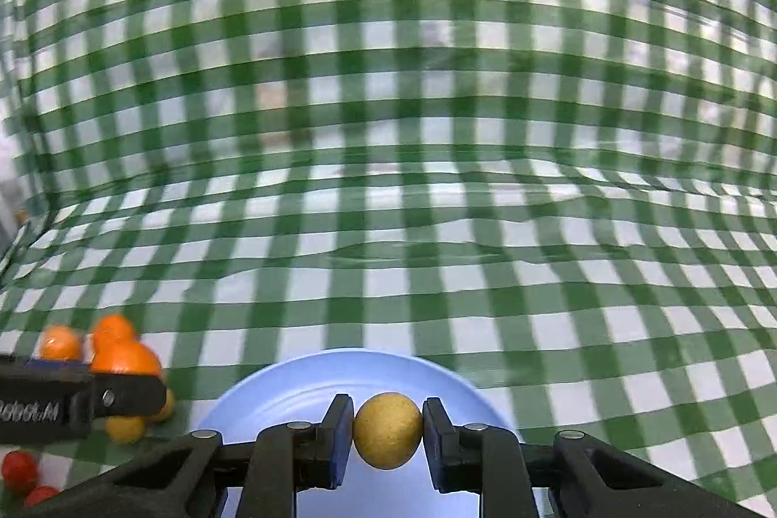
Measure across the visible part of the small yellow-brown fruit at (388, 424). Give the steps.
True size: about 2.5 cm
Opposite edges: (388, 392), (388, 470)
Apparent size = 470 - 392 = 78 px
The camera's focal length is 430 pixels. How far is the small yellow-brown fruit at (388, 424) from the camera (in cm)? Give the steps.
Distance = focal length * true size / apparent size = 430 * 2.5 / 78 = 13.8 cm
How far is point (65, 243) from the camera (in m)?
0.405
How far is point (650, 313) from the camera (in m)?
0.309
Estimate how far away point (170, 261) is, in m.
0.375
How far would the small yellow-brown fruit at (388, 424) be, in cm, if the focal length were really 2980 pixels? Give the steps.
Distance = focal length * true size / apparent size = 2980 * 2.5 / 78 = 95.5 cm
